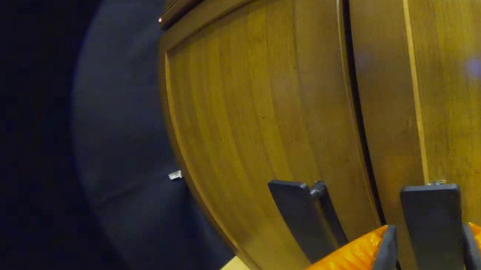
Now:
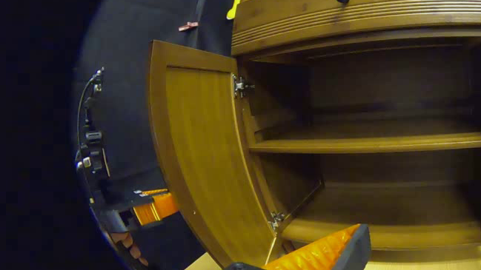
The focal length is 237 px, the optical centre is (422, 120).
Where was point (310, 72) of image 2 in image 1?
hidden
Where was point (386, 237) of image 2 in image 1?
out of view
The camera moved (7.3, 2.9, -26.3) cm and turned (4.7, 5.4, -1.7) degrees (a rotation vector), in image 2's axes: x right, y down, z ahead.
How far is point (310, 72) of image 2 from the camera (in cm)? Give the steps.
Same point in image 1: hidden, so can't triangulate
Depth by eye ≈ 71.6 cm
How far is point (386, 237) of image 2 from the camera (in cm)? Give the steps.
Same point in image 1: out of view, so can't triangulate
Depth by eye ≈ 53.7 cm
